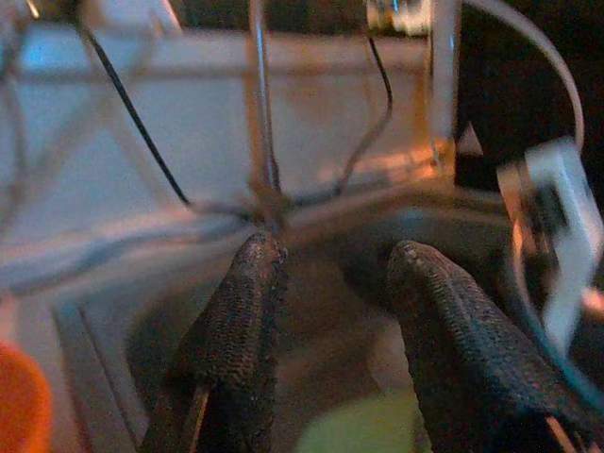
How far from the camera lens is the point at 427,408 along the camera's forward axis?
72 millimetres

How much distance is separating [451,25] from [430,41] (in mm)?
42

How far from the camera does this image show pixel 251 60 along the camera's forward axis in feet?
1.496

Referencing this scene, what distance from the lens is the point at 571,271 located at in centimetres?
16.5

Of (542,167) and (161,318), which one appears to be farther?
(161,318)

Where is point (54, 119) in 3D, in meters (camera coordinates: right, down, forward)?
(-0.243, -0.106, 0.362)

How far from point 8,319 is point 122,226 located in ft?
0.443

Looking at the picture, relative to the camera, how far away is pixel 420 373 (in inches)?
3.04

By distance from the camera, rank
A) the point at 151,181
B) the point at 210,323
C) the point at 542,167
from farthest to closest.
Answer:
1. the point at 151,181
2. the point at 542,167
3. the point at 210,323

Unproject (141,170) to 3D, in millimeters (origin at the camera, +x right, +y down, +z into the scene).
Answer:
(-189, -67, 431)

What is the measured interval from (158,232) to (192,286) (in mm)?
98

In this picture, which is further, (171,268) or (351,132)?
(351,132)

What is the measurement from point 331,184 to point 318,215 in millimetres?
71

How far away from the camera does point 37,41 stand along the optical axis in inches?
12.96

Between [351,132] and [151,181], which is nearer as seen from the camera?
[151,181]

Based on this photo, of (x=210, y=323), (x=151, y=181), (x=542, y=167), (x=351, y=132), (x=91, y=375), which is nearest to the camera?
(x=210, y=323)

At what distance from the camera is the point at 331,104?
56.4 centimetres

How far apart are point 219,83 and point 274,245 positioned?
41.3cm

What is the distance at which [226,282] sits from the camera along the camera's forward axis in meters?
0.075

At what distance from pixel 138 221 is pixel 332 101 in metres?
0.320

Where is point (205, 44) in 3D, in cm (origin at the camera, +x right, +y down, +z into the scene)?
(-11.4, -20.5, 42.0)

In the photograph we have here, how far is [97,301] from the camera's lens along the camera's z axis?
0.353m

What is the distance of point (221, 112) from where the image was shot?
46.8 centimetres
